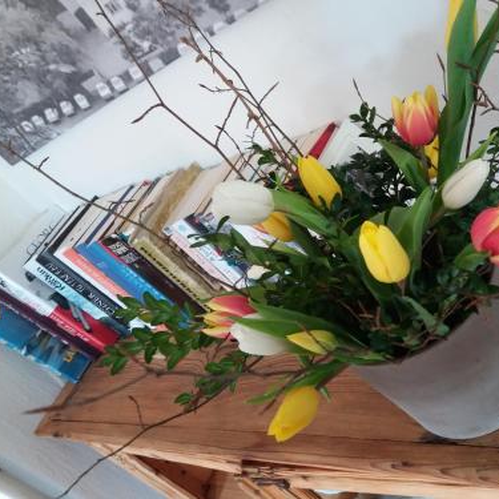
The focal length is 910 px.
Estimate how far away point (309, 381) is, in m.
0.77
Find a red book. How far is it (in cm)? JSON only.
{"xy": [57, 322], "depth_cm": 132.4}
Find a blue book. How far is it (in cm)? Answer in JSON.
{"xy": [119, 272], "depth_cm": 120.2}
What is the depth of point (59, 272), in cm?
124.5
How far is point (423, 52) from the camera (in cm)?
100.3
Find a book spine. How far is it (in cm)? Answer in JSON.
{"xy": [36, 318], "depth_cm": 131.5}
